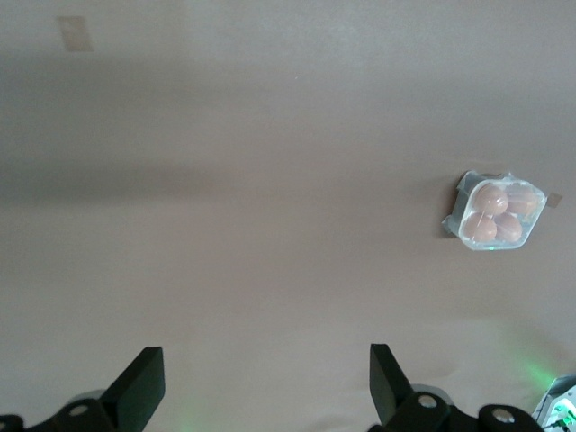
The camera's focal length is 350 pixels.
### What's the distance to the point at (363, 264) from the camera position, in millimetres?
538mm

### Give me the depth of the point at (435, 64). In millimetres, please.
421mm

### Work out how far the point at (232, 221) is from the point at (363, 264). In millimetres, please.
215mm

